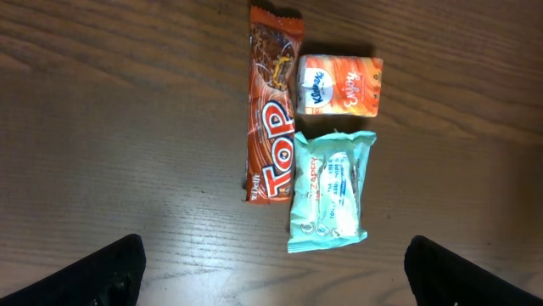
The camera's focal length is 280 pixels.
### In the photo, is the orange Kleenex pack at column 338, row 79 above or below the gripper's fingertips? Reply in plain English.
The orange Kleenex pack at column 338, row 79 appears above the gripper's fingertips in the photo.

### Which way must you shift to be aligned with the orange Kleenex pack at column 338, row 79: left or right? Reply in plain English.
My answer: right.

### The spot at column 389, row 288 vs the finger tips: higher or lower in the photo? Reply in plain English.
The spot at column 389, row 288 is lower in the photo.

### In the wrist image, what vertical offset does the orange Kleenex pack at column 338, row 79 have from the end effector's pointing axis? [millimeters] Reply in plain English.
Target offset 24 mm up.

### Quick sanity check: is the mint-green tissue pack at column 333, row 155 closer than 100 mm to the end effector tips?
No.

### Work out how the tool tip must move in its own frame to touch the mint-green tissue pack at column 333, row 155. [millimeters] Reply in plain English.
You'd move 56 mm right, 42 mm down and 157 mm forward.

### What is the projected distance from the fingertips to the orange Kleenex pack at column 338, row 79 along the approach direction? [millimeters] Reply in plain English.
176 mm from the fingertips.

